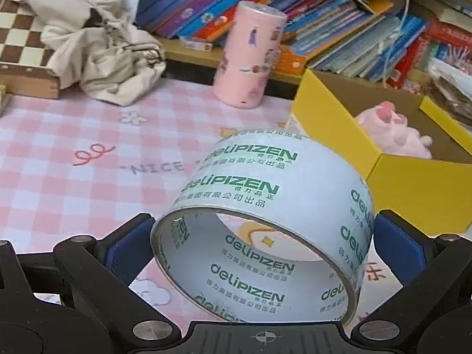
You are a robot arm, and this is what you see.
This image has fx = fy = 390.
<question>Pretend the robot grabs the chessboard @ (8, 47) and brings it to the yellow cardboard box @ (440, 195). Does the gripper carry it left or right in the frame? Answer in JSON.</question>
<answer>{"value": "right"}</answer>
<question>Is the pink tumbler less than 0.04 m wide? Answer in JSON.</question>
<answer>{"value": false}</answer>
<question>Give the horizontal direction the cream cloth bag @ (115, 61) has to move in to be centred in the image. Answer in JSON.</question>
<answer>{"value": "right"}</answer>
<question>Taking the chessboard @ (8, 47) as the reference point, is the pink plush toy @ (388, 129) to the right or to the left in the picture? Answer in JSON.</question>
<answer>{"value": "right"}</answer>
